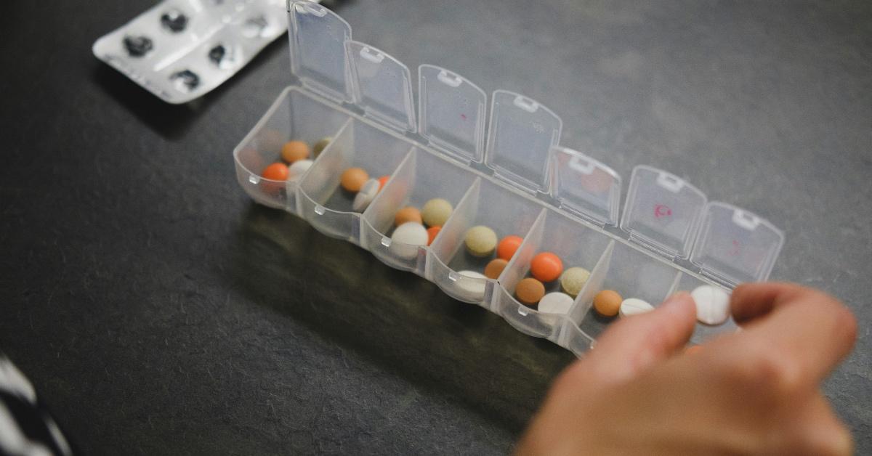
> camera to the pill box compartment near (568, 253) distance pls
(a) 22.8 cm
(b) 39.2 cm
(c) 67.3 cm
b
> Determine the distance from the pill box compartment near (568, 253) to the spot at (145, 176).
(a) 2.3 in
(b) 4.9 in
b
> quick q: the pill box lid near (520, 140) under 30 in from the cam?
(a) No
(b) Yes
b
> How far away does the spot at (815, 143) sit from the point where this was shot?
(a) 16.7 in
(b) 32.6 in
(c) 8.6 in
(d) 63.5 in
a
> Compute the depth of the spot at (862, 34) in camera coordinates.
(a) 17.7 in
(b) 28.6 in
a
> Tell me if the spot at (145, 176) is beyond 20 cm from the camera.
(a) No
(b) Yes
b
